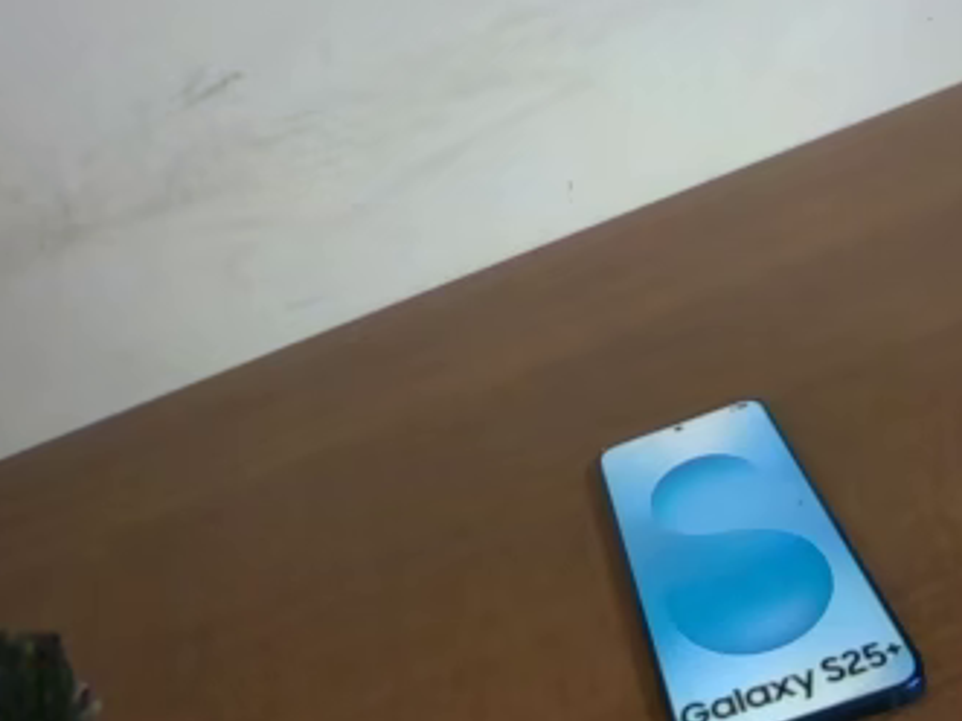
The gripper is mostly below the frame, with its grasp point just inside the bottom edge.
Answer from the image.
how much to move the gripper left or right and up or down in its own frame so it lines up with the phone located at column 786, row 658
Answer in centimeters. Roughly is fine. right by 8cm / down by 14cm
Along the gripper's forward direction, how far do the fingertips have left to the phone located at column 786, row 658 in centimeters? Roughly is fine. 15cm
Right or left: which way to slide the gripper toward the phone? right
